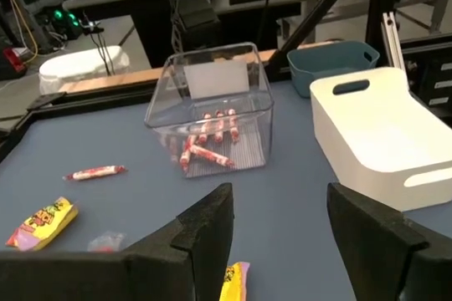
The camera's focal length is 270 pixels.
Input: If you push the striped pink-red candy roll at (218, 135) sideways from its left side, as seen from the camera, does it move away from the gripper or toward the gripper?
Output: Toward the gripper
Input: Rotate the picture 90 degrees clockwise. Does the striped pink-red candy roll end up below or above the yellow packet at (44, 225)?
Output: Below
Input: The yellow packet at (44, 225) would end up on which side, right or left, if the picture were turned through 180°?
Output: Right
